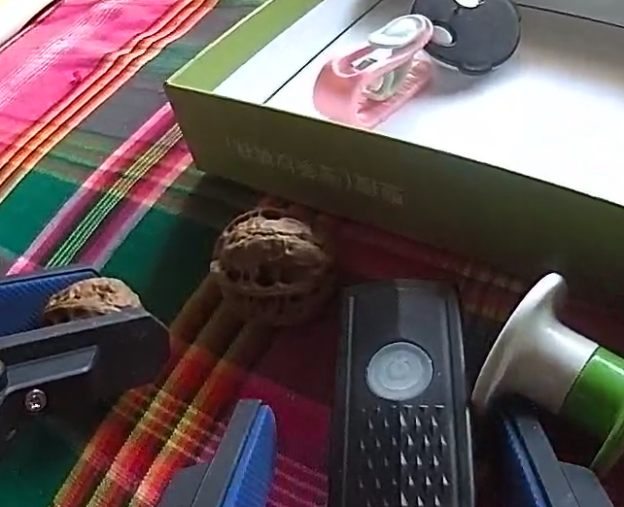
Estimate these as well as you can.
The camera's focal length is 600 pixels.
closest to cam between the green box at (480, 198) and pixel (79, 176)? the green box at (480, 198)
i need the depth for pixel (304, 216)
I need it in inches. 6.9 in
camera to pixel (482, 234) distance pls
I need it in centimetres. 13.9 cm
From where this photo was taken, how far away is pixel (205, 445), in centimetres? 13.4 cm
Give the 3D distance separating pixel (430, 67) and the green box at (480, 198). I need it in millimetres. 91 mm
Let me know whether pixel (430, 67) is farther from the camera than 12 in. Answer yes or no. no
